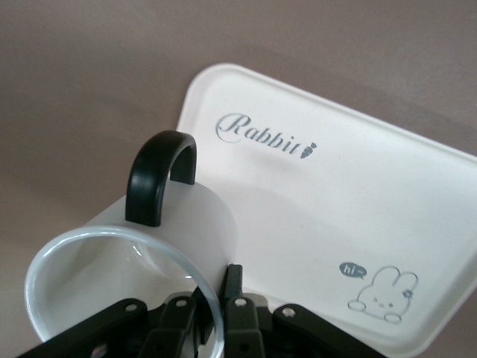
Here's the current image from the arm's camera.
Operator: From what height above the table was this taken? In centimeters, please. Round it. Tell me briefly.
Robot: The lens's height over the table is 25 centimeters.
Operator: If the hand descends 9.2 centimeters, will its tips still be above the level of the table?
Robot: yep
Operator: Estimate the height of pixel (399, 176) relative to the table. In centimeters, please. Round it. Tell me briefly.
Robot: Measured up from the table, pixel (399, 176) is at 0 centimeters.
